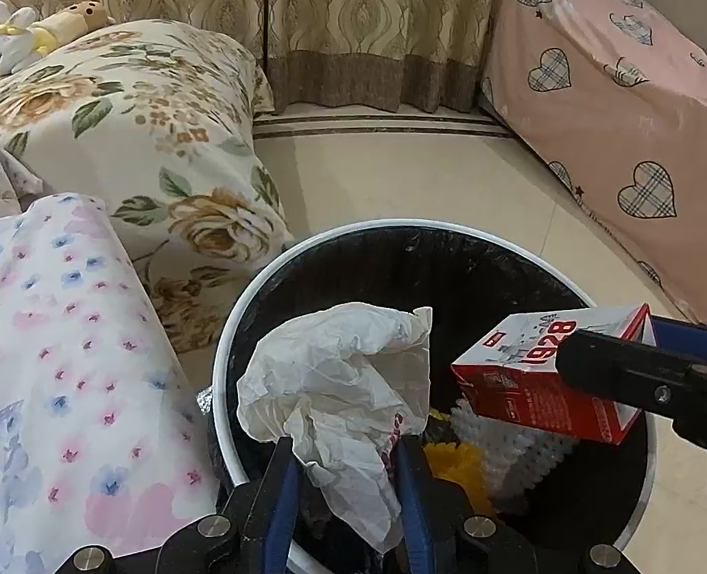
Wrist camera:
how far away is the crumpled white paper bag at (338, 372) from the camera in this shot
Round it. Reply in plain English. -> Roughly 11 cm from the viewpoint.
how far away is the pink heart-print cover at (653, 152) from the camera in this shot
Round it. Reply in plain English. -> Roughly 100 cm from the viewpoint.
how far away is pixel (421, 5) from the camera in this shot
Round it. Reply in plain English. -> Roughly 144 cm from the viewpoint.
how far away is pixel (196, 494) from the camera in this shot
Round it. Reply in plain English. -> Roughly 15 cm from the viewpoint.
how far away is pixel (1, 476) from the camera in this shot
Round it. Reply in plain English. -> Roughly 13 cm from the viewpoint.
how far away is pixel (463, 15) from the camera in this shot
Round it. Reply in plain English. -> Roughly 149 cm from the viewpoint.
